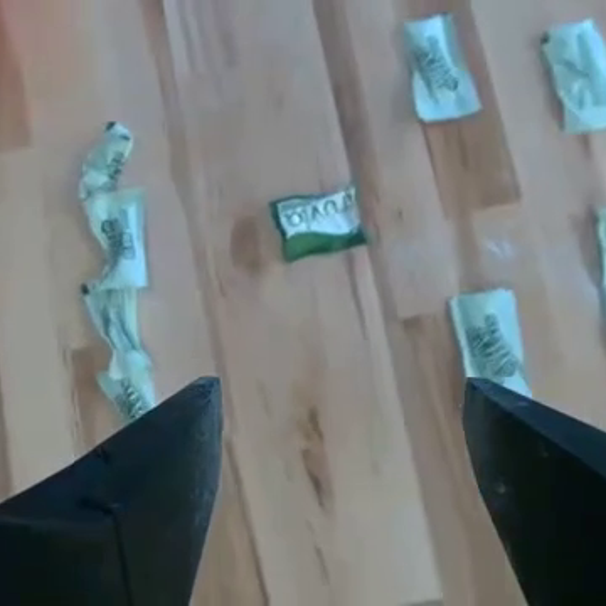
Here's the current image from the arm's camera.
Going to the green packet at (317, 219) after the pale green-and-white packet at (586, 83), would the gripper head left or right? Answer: left
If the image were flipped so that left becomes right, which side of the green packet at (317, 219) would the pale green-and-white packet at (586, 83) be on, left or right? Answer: left
